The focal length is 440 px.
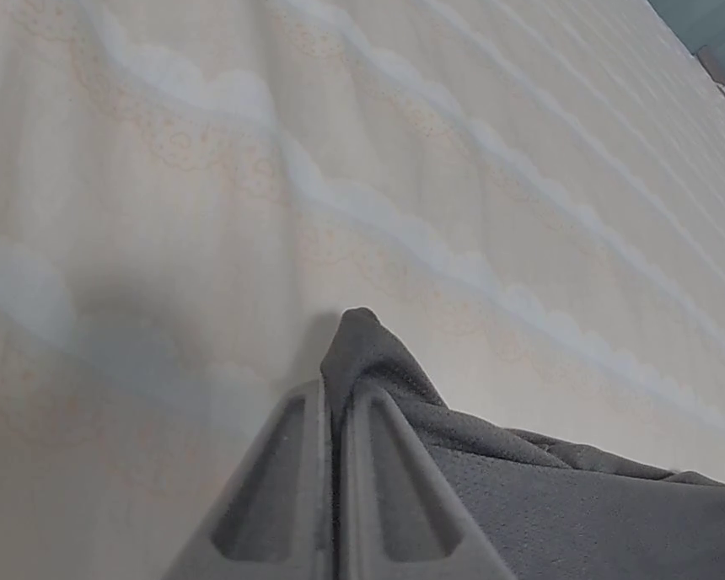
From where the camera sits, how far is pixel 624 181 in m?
0.285

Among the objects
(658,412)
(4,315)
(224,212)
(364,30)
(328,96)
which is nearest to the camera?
(4,315)

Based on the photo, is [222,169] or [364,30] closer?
[222,169]

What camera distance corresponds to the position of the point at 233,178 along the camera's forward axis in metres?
0.116

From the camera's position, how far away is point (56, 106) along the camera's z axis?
0.086 m

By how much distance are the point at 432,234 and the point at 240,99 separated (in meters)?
0.082

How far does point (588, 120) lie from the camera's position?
28.2cm

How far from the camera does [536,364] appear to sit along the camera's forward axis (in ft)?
0.571

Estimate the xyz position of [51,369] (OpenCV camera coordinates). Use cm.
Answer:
(-6.4, 2.0, 8.1)

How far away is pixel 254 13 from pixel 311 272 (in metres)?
0.096

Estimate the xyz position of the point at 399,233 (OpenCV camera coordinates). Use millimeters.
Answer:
(13, -19, 149)

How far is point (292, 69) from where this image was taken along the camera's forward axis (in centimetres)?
14.0

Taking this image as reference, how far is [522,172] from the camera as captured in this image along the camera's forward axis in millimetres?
208

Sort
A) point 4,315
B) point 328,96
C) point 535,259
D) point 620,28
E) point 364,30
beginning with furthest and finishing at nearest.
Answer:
point 620,28, point 535,259, point 364,30, point 328,96, point 4,315

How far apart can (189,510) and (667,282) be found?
31.7cm

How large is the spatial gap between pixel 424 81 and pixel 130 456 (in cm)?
17.9

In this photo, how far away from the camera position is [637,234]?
27.2 centimetres

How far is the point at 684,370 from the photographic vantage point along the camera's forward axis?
0.261m

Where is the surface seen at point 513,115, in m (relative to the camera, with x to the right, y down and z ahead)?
(0.085, -0.092, 0.221)

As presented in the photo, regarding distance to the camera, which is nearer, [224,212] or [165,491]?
[165,491]

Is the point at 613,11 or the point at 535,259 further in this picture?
the point at 613,11

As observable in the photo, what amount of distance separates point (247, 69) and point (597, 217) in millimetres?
215

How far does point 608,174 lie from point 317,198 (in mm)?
234
